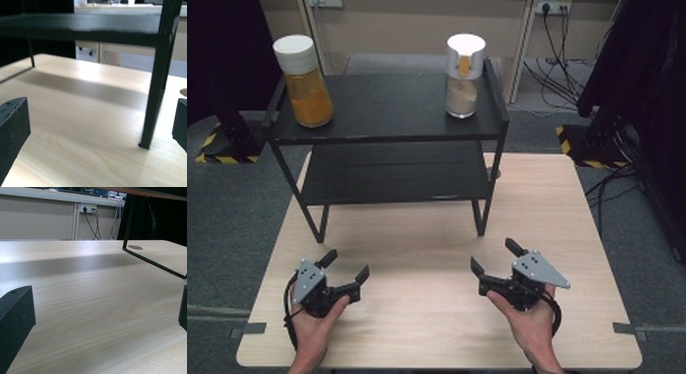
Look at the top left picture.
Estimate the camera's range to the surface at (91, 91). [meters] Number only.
0.442

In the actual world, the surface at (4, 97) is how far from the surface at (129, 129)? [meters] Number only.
0.309

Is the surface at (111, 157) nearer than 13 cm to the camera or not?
No.

